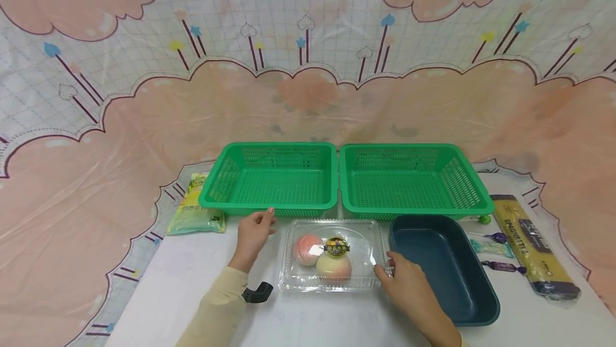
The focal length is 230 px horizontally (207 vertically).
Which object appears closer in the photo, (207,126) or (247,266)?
(247,266)

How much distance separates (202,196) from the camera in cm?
57.1

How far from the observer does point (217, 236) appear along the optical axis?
59.5 cm

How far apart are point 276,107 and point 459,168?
1.751 ft

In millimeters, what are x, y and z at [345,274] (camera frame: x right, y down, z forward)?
(66, 236, 489)

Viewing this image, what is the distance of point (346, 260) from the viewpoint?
1.612 feet

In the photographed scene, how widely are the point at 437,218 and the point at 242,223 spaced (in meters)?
0.496

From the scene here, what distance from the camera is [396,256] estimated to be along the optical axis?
17.70 inches

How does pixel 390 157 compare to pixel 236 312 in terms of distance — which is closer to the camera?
pixel 236 312

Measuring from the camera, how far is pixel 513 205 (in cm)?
60.3

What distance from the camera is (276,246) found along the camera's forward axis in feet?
1.906

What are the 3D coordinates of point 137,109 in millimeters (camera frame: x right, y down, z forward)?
(-398, -160, 518)

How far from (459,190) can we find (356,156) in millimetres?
301

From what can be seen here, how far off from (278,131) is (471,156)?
0.592m

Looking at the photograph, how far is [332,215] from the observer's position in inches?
25.51

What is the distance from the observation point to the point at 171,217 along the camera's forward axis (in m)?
0.642

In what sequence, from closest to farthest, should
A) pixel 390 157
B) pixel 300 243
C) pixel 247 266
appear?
pixel 247 266 → pixel 300 243 → pixel 390 157

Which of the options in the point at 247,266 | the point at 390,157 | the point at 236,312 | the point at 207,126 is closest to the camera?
the point at 236,312

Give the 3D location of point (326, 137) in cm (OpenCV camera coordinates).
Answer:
(3.6, -11.8, 68.9)

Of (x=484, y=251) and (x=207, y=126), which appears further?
(x=207, y=126)

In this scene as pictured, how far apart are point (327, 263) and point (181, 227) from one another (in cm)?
40.6

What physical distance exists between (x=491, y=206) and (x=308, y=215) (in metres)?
0.435

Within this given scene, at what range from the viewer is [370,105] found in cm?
58.6
